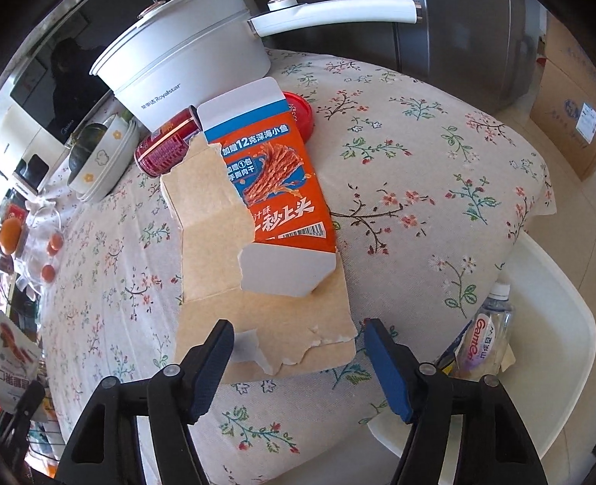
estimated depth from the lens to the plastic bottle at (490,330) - 96 millimetres
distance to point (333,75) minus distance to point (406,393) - 184 millimetres
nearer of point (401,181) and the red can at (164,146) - Point (401,181)
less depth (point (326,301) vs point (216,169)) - Point (326,301)
